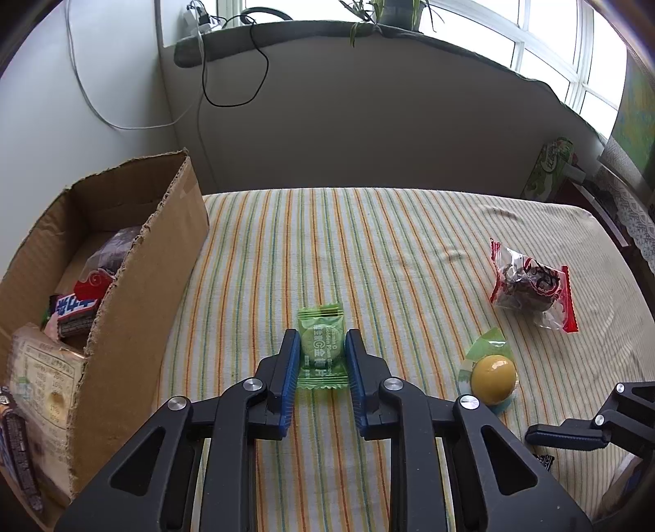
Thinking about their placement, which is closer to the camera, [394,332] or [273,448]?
[273,448]

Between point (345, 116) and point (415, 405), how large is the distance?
0.58 meters

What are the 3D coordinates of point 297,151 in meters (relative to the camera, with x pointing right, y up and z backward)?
(-0.059, 0.287, -0.549)

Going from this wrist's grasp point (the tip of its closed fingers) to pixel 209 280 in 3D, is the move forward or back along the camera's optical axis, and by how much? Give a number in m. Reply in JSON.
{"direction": "forward", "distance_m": 0.019}

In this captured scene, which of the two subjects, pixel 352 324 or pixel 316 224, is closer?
pixel 352 324

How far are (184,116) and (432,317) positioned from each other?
24.48 inches

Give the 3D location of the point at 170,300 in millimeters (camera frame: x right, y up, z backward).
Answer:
(-85, -16, -123)

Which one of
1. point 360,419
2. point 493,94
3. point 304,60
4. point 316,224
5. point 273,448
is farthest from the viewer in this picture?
point 493,94

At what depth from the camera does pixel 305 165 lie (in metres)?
0.58

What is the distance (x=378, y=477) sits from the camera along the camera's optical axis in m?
0.08

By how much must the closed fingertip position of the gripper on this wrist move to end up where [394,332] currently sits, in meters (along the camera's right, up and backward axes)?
(0.040, 0.002, -0.002)

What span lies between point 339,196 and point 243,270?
0.10 m

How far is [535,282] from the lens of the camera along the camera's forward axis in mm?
123

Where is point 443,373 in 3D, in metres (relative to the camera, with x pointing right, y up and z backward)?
(0.065, -0.054, -0.117)

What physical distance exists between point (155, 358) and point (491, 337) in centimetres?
18.7

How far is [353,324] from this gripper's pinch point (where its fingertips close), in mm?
18

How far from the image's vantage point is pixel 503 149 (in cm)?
55.3

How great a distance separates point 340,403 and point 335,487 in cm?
4.3

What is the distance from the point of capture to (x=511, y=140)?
0.52 metres

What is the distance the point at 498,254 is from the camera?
0.15 meters

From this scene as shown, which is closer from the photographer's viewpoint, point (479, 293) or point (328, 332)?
point (328, 332)

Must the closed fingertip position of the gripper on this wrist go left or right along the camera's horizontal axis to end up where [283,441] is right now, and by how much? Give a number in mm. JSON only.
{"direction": "left", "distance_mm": 18}

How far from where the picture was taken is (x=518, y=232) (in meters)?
0.19

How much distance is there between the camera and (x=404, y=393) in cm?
7.3

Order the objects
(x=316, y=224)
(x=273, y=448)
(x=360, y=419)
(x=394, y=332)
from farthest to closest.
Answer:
(x=316, y=224), (x=394, y=332), (x=273, y=448), (x=360, y=419)

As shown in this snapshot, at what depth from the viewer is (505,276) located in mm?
136
